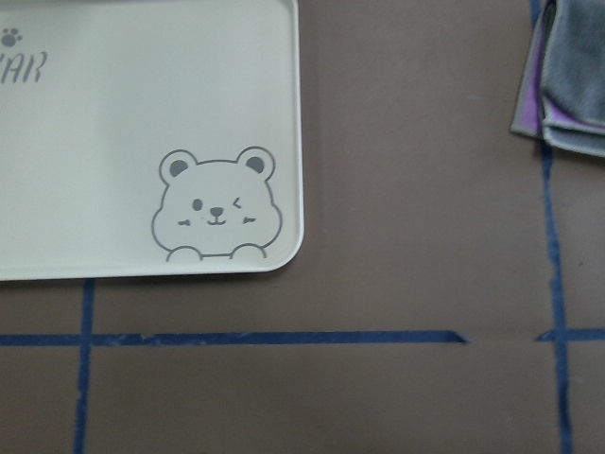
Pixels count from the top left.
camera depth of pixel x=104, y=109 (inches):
15.7
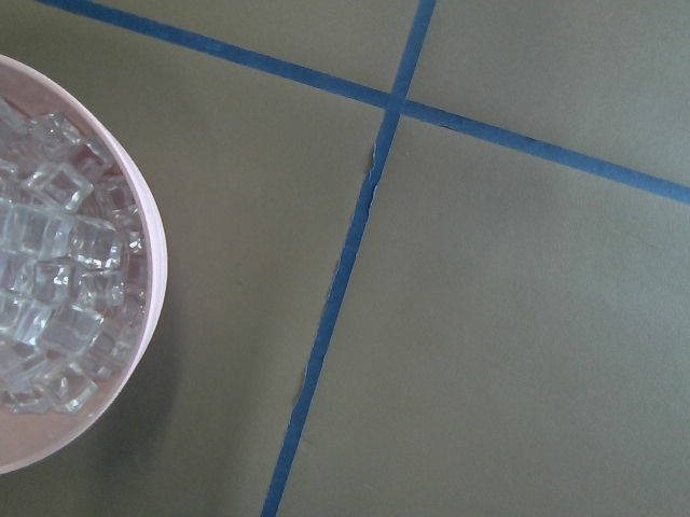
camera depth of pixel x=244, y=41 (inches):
12.4
